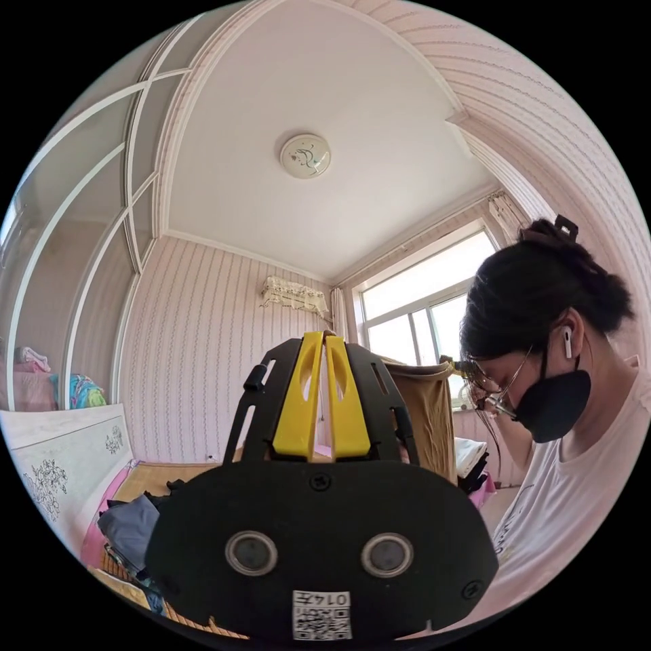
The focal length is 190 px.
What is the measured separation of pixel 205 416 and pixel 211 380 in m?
0.420

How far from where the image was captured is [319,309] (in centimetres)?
302.4

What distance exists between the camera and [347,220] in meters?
2.130

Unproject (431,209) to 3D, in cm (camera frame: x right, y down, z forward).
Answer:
(130.6, -153.2, 188.8)

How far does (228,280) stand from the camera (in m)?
2.303

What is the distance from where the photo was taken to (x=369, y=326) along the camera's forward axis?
321.2cm

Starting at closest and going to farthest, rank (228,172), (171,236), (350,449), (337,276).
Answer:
(350,449) < (228,172) < (171,236) < (337,276)

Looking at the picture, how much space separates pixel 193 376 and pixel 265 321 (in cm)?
118.2

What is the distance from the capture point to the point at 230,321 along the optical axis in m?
2.222

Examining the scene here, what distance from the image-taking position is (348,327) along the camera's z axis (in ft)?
10.441

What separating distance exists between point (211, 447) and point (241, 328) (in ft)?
4.894

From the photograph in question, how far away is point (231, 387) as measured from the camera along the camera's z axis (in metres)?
2.030

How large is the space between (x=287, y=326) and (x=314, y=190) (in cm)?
182.8

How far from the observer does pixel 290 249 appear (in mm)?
2563

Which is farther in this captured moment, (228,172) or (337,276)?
(337,276)

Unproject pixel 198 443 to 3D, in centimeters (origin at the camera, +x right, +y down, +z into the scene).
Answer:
(-143.2, 123.7, 158.7)

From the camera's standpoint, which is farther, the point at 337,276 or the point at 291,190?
the point at 337,276

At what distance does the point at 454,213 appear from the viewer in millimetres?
1774

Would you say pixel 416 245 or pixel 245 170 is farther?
pixel 416 245

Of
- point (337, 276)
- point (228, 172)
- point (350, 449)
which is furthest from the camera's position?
point (337, 276)

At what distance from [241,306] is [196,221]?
1.277 meters

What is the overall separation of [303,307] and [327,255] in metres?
0.883

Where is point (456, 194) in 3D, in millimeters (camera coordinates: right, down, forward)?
(1546, -1639, 1604)
